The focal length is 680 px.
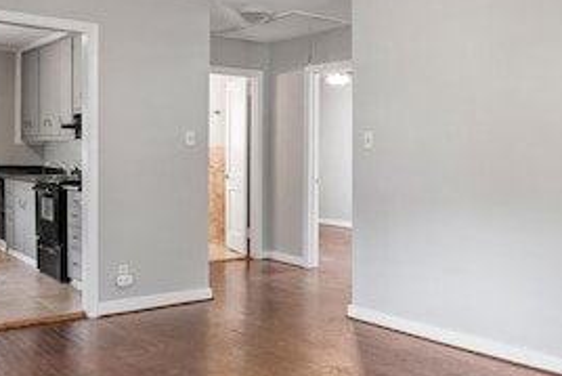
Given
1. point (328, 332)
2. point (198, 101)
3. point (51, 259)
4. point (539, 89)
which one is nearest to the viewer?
point (539, 89)

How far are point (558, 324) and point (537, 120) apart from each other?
3.73ft

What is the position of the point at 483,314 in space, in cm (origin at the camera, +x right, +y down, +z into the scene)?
(124, 76, 407)

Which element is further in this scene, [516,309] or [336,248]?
[336,248]

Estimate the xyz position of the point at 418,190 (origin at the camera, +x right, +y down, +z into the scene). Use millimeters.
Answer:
(930, 11, 4495)

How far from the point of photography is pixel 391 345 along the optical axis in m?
4.31

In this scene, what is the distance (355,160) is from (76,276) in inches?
113

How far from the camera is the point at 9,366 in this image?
13.2 ft

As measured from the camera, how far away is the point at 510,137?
389cm

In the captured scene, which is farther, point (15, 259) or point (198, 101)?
point (15, 259)

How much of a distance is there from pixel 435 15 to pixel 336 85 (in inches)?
271

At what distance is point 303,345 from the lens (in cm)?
433

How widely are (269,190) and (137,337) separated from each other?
3402 millimetres

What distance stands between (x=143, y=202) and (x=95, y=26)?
53.7 inches

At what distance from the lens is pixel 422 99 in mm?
4438

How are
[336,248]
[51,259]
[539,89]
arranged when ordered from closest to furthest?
[539,89] → [51,259] → [336,248]

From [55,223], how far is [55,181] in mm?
524

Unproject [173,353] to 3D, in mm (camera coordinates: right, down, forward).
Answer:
(-632, 988, 4215)

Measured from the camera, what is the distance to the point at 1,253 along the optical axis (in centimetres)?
825

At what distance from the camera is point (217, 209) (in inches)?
342

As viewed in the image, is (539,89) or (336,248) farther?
(336,248)

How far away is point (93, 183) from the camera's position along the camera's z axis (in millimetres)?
5103

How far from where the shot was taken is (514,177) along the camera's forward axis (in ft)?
12.7
